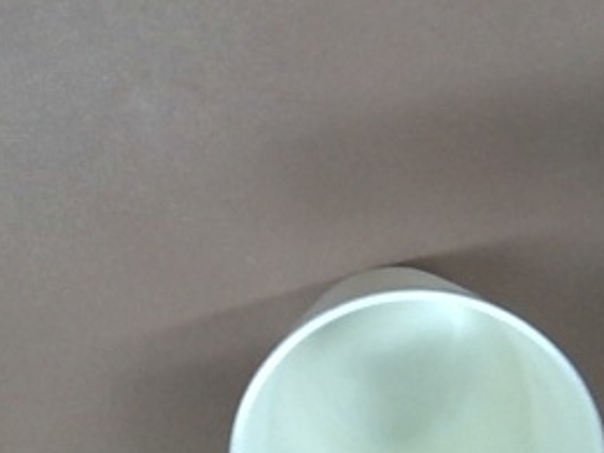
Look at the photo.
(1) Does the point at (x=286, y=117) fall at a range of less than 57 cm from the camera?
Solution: Yes
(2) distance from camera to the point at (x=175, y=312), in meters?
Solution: About 0.267 m
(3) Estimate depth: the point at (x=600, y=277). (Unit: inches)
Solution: About 10.2 in
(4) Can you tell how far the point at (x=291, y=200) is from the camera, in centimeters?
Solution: About 26.1 cm
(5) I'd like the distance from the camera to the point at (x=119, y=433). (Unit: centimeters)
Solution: About 27.2 cm
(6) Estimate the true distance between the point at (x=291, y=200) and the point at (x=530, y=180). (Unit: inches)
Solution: About 2.7 in
